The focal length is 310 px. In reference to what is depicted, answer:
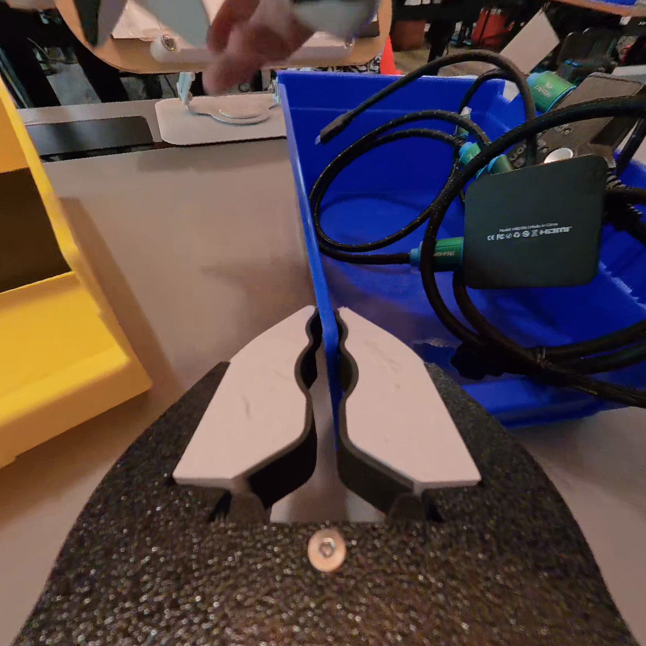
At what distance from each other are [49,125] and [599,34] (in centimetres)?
97.5

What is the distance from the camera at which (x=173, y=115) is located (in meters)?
0.460

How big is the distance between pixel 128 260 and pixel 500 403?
0.952 ft

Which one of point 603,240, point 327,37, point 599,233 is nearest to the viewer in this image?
point 599,233

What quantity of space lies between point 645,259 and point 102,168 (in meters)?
0.493

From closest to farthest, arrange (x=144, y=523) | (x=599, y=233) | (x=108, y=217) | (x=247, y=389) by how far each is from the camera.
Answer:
(x=144, y=523) → (x=247, y=389) → (x=599, y=233) → (x=108, y=217)

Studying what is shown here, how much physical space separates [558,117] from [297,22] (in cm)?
11.4

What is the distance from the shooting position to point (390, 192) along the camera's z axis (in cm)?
34.4

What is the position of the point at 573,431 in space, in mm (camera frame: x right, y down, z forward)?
(156, 69, 186)

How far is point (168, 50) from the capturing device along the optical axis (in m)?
0.300

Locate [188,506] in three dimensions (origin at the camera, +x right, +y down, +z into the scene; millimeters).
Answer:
(-25, 35, 57)

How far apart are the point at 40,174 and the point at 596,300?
0.325 metres

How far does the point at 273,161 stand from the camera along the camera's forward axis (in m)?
0.396

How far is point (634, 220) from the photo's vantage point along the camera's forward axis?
0.140m

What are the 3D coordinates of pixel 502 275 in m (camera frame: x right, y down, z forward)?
(0.087, -0.022, 0.150)

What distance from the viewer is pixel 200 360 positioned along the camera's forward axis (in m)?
0.208

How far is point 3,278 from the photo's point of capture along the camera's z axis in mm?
234

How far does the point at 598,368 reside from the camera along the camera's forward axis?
0.121 metres

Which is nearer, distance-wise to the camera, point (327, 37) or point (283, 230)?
point (283, 230)

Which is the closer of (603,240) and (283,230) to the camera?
(603,240)

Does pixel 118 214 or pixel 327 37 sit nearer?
pixel 118 214

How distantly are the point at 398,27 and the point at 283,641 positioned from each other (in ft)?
16.647

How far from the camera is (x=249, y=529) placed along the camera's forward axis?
1.96 inches
